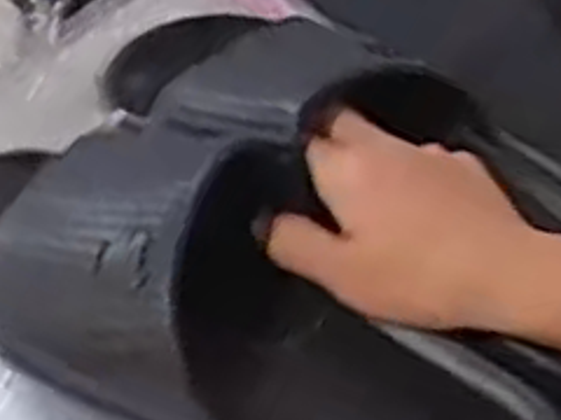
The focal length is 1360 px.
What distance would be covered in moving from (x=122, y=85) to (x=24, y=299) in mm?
146

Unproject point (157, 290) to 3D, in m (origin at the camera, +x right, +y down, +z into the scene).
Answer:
(-0.042, 0.028, 0.480)

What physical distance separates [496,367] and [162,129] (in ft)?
0.55

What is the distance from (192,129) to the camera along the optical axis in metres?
0.56

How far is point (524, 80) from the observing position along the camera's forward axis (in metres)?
0.67

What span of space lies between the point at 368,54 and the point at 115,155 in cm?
11.4

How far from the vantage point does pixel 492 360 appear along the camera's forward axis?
51.1 cm

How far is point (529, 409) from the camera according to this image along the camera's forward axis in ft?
1.65

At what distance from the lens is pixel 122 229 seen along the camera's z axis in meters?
0.51

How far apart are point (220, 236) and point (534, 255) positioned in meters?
0.12

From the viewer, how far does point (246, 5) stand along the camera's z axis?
25.76 inches

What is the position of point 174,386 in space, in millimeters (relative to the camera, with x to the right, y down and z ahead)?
(-37, 62, 486)

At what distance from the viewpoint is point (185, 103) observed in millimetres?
578

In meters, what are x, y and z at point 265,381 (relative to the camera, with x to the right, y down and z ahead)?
(-0.006, 0.063, 0.502)

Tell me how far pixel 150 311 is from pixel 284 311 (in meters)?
0.07

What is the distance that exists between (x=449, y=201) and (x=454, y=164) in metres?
0.03

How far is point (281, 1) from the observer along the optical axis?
662mm

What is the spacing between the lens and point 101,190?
0.54 metres
